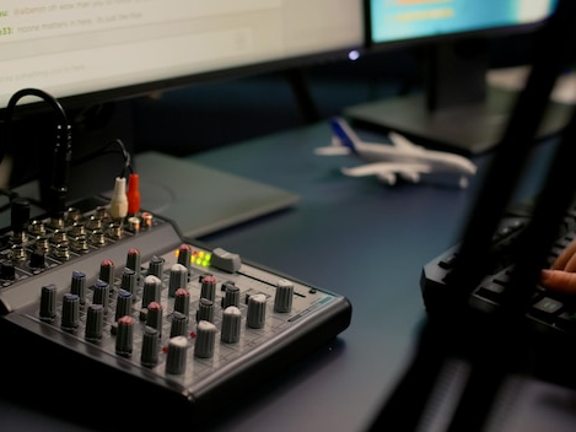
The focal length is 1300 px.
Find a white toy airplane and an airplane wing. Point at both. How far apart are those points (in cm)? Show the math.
White toy airplane: pixel (394, 157), depth ≈ 118.3 cm
Airplane wing: pixel (389, 171), depth ≈ 116.0 cm
Difference in the image plane ≈ 1.5 cm
Depth difference = 118.3 - 116.0 = 2.3 cm
Total distance = √(difference in the image plane² + depth difference²) = √(1.5² + 2.3²) = 2.7 cm
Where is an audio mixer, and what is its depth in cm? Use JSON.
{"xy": [132, 306], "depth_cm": 84.3}
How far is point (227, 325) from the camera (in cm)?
82.5
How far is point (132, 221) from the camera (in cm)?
92.2
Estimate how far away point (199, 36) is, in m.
1.04
